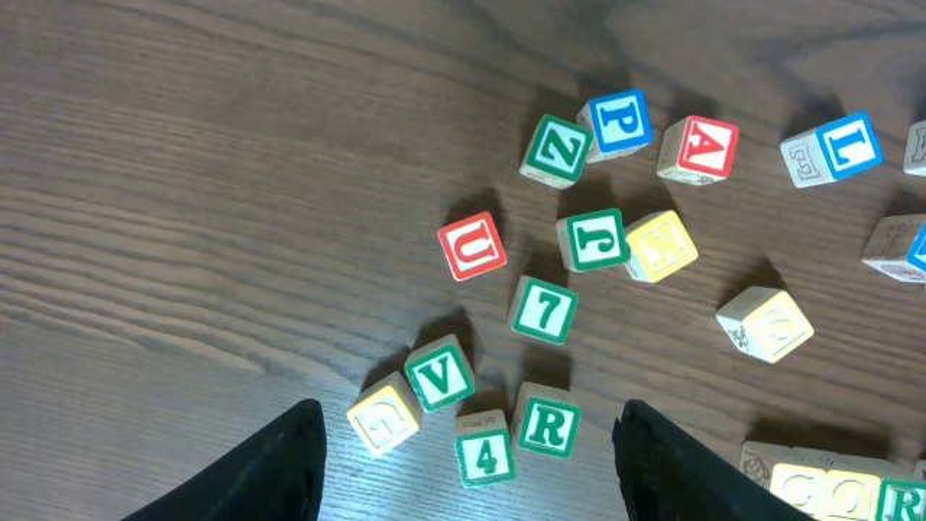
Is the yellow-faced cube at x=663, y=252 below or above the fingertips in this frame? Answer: Above.
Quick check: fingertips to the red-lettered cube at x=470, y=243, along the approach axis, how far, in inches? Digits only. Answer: 6.4
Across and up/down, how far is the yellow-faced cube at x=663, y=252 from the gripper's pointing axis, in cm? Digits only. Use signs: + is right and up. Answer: (10.7, -3.5)
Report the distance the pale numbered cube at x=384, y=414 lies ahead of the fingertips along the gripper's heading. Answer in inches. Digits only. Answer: 4.8
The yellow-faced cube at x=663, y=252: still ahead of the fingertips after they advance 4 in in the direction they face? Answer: Yep.
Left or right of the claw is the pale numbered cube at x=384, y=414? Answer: left
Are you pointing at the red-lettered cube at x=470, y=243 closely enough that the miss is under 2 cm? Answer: Nope.
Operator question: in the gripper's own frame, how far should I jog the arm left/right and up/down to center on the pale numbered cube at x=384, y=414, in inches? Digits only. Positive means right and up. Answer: (-1.7, -4.5)
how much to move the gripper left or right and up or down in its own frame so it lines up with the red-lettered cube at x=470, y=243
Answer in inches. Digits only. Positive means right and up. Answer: (0.1, -1.2)
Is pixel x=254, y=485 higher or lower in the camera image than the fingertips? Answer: Lower.
